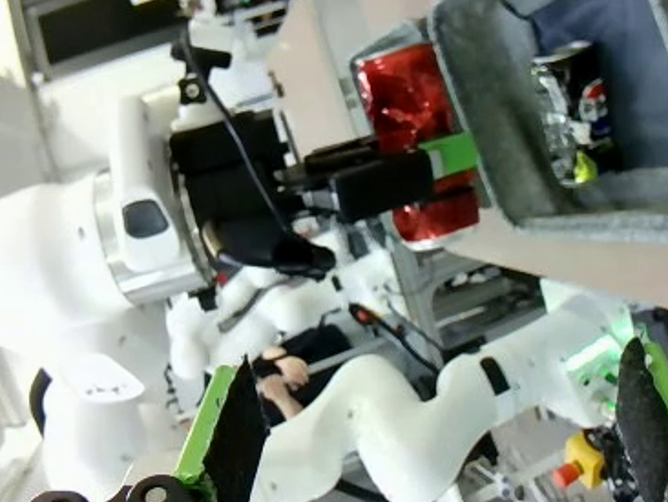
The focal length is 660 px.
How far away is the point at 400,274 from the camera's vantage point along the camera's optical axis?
6.321ft

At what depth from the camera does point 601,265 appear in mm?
611

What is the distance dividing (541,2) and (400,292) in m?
1.45

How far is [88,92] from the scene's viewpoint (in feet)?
19.16

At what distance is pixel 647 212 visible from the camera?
0.42m

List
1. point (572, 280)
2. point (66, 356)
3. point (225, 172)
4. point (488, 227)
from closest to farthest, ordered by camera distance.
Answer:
1. point (225, 172)
2. point (66, 356)
3. point (572, 280)
4. point (488, 227)

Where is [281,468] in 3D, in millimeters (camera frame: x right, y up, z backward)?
(-74, -296, -882)

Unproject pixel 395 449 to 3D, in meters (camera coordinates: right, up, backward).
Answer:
(0.072, -0.248, -0.806)

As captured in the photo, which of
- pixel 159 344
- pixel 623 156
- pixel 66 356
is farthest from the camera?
pixel 623 156

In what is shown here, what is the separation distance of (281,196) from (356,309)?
5.749 feet

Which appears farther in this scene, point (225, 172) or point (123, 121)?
point (225, 172)

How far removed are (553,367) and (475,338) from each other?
120.5 centimetres

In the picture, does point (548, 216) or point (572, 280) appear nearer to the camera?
point (548, 216)

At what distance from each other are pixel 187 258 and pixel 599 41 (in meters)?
0.35

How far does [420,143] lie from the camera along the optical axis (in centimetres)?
39.1

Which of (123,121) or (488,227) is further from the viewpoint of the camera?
(488,227)

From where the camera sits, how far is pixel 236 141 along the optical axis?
0.37 metres

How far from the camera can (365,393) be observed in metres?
0.89

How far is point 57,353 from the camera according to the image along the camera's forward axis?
42.4cm

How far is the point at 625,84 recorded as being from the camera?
0.47 metres

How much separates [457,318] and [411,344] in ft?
0.54

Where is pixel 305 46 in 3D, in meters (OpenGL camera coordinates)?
(-0.094, 0.626, -1.996)

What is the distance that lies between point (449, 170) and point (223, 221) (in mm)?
135
